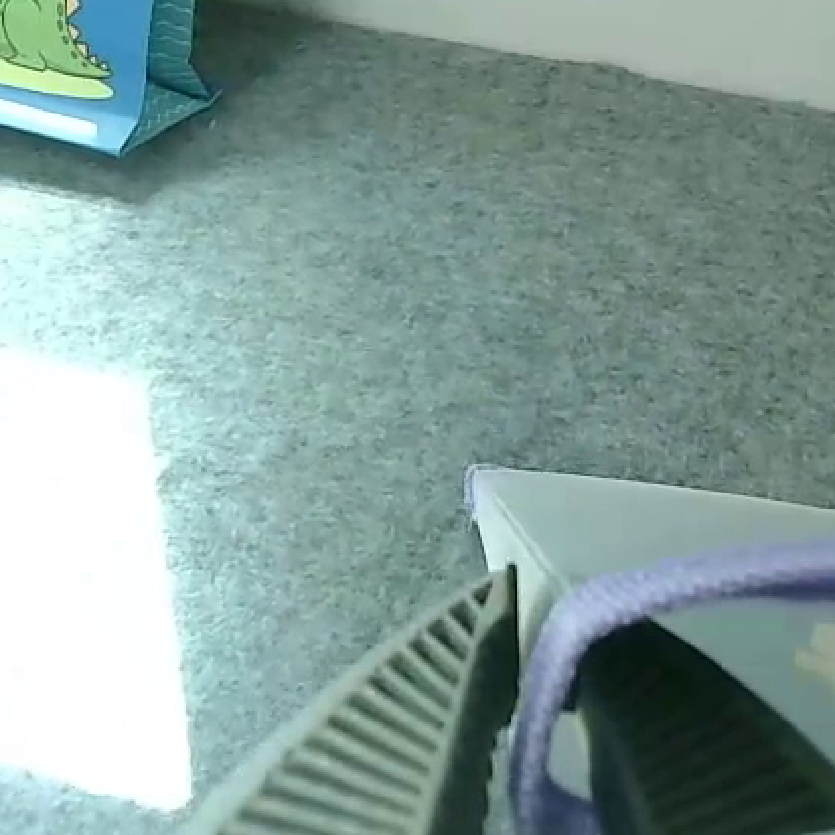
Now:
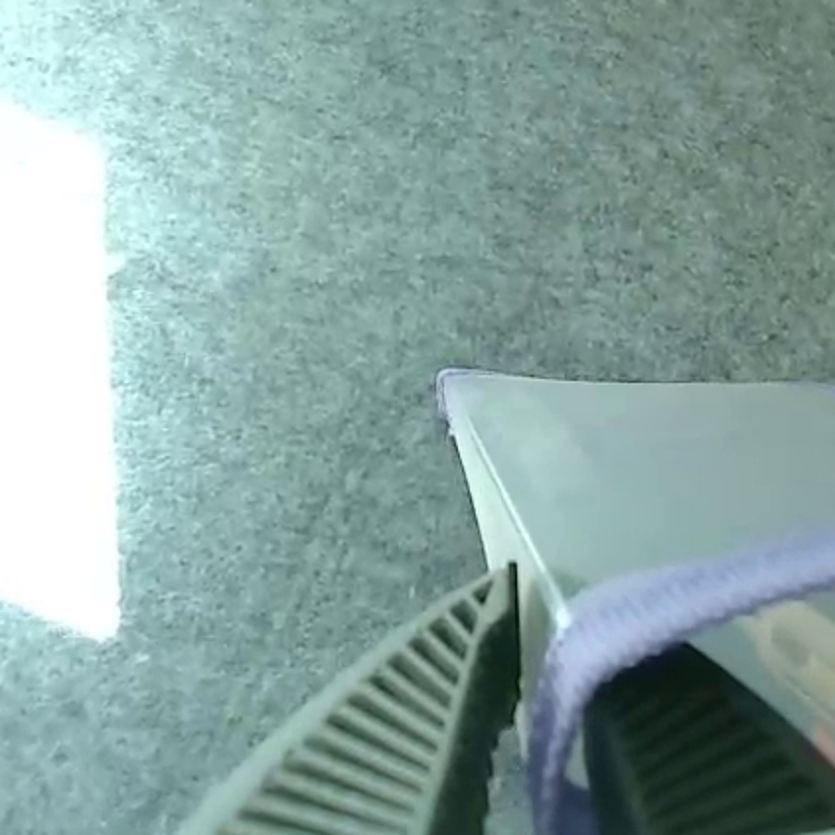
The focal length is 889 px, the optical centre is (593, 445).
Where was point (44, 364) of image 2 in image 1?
[105, 560]
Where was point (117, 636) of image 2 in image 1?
[190, 794]
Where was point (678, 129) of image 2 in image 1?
[637, 266]
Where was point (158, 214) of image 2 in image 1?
[197, 420]
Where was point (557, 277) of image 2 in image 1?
[557, 400]
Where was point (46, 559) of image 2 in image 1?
[118, 733]
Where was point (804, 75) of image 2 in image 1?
[737, 205]
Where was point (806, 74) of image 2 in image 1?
[738, 204]
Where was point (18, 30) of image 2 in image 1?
[68, 308]
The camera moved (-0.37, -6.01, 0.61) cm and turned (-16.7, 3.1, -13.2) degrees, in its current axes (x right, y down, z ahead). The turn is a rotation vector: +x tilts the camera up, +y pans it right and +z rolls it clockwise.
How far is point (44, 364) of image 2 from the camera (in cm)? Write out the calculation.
Same point in image 1: (105, 560)
Lens distortion: small
With the camera's turn undone = (105, 560) rotated by (16.7, -3.1, 13.2) degrees = (44, 173)
Shift in y = 173 - 364 = -191 px
Pixels from centre = 173 - 445 = -272 px
Depth = (focal length · move down - pixels from centre · move ahead) / shift = (889 · (-6.01) - (-272) · 0.61) / (-191) = (-5342.89 - (-165.92)) / (-191) = -5176.97 / (-191) = 27.1 cm
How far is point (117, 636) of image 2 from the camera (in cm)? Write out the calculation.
Same point in image 1: (190, 794)
Lens distortion: small
With the camera's turn undone = (190, 794) rotated by (16.7, -3.1, 13.2) degrees = (115, 425)
Shift in y = 425 - 636 = -211 px
Pixels from centre = 425 - 445 = -20 px
Depth = (focal length · move down - pixels from centre · move ahead) / shift = (889 · (-6.01) - (-20) · 0.61) / (-211) = (-5342.89 - (-12.2)) / (-211) = -5330.69 / (-211) = 25.3 cm
